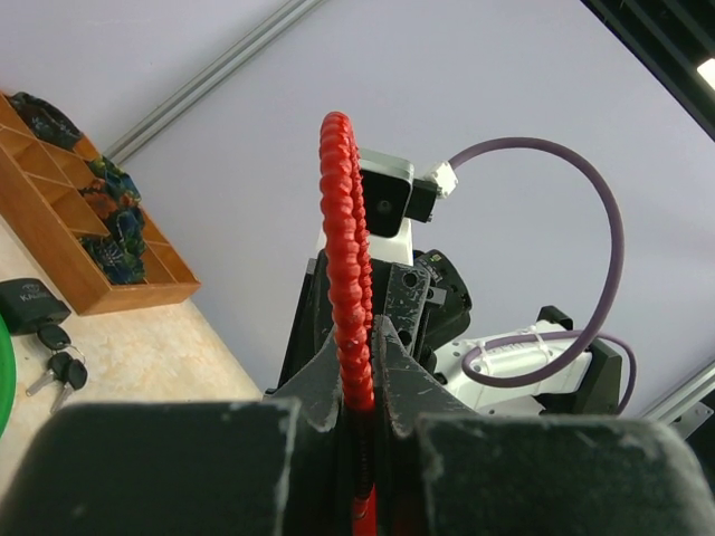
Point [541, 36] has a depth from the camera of 836 millimetres.
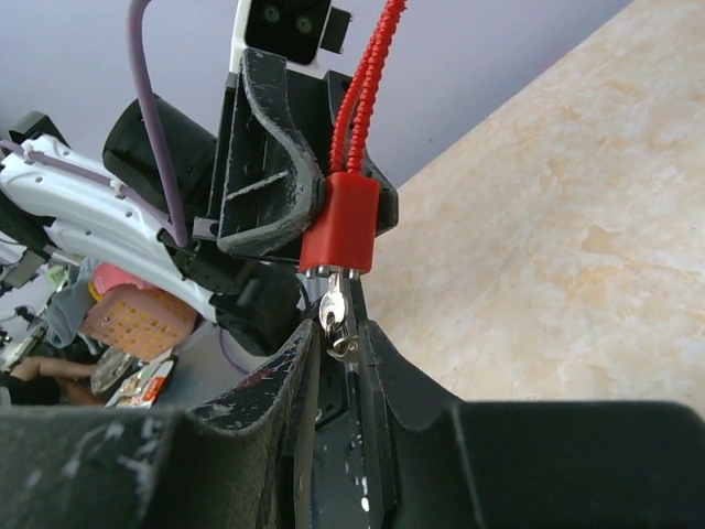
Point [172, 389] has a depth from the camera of 767 millimetres.
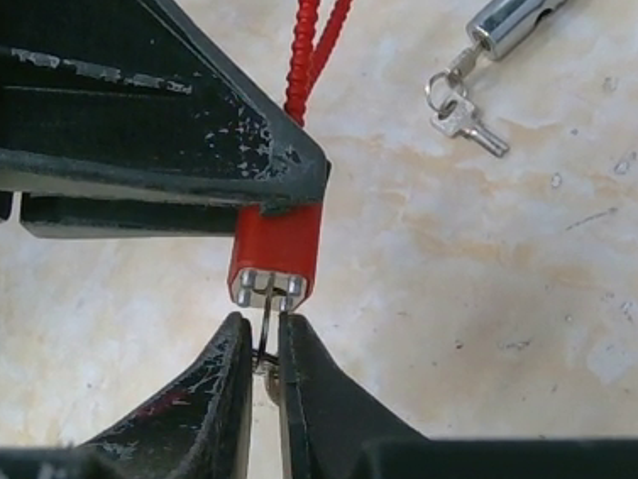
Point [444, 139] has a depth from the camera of 301 millimetres.
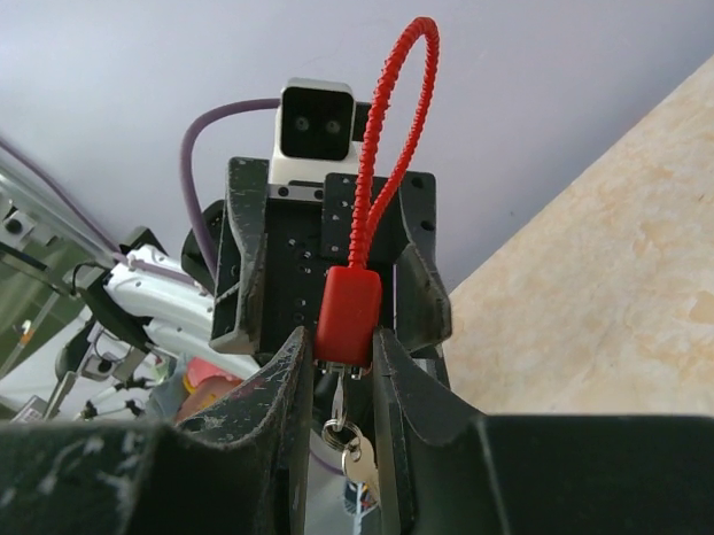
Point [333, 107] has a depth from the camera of 253 millimetres.
